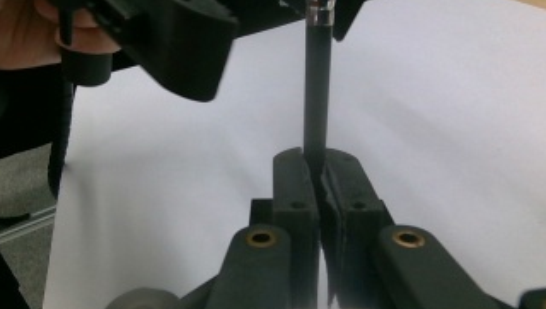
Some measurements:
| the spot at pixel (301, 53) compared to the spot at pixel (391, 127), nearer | The spot at pixel (391, 127). |
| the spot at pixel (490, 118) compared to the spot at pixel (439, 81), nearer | The spot at pixel (490, 118). |
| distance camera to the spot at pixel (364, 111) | 0.304 m. |
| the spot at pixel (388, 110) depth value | 0.300 m. |
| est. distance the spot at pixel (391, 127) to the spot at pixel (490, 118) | 0.071 m. |
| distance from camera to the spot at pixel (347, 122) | 0.297 m. |
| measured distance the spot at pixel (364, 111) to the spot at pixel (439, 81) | 0.077 m. |
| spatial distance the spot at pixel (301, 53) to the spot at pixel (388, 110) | 0.143 m. |
